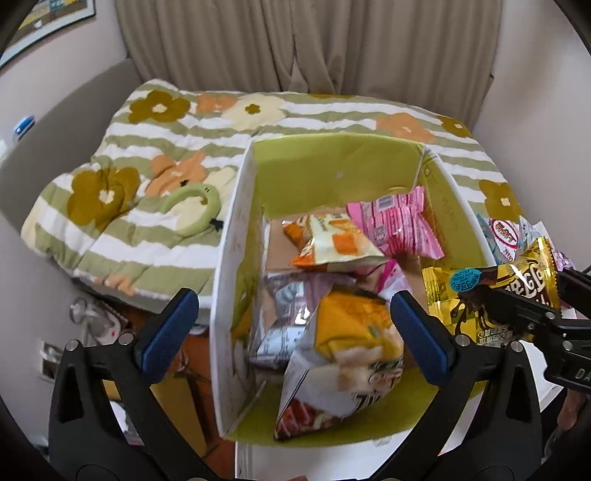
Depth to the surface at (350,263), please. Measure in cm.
25.1
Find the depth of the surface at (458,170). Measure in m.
0.812
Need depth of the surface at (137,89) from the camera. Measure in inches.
34.7
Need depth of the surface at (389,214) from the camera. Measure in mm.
296
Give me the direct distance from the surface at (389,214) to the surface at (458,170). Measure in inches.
32.9
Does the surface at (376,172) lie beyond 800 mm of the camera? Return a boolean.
false
